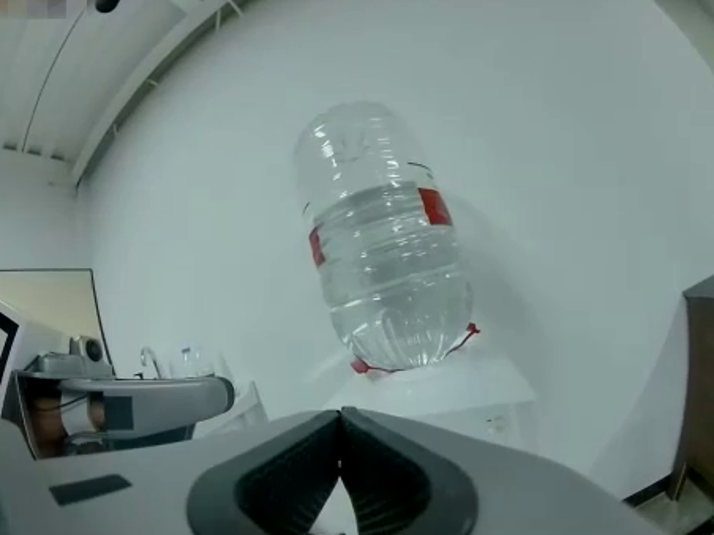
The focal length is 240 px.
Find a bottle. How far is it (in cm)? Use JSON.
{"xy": [397, 294], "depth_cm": 30.1}
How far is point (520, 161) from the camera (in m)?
0.46
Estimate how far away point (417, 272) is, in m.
0.29
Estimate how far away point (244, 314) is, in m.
0.76
